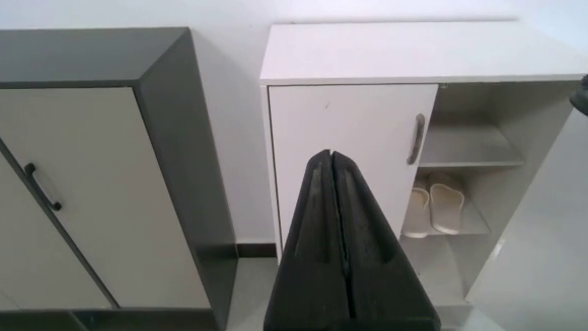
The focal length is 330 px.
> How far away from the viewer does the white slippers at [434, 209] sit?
810 millimeters
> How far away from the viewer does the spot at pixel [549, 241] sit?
627 millimeters
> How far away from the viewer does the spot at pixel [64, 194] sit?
627 millimeters
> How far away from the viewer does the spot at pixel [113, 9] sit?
686 millimeters
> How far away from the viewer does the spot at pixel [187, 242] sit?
699 millimeters
